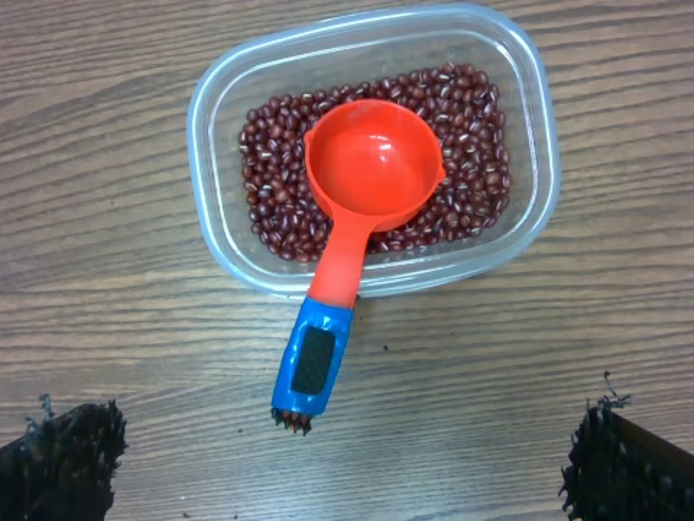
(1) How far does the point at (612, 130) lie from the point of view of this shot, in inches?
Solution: 10.4
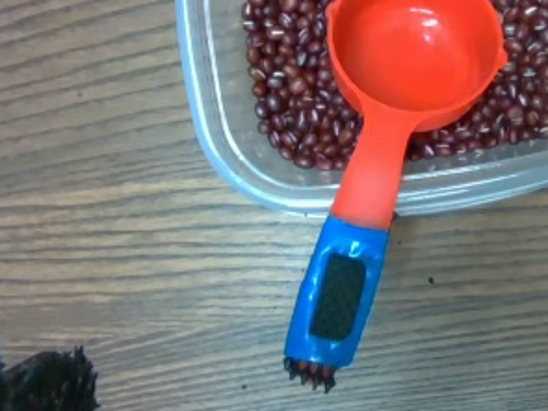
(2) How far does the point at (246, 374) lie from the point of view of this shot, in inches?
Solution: 11.8
